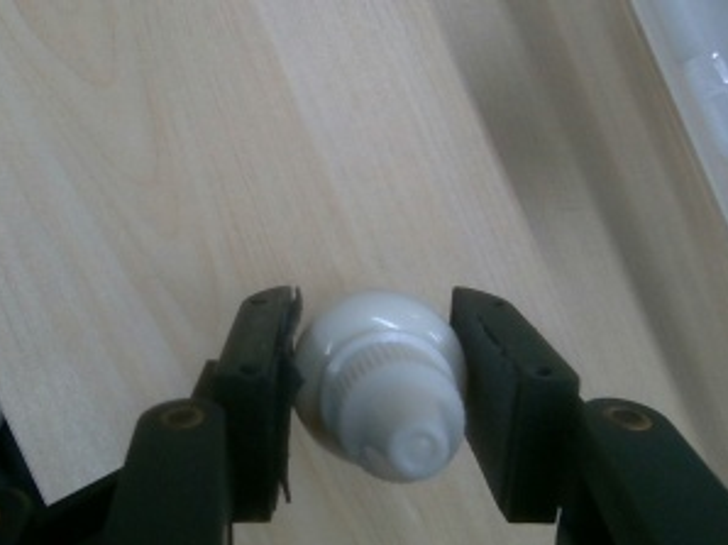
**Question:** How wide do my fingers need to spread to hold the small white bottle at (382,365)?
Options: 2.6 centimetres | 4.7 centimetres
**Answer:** 2.6 centimetres

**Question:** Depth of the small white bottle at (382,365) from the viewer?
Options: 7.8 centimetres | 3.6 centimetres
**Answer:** 7.8 centimetres

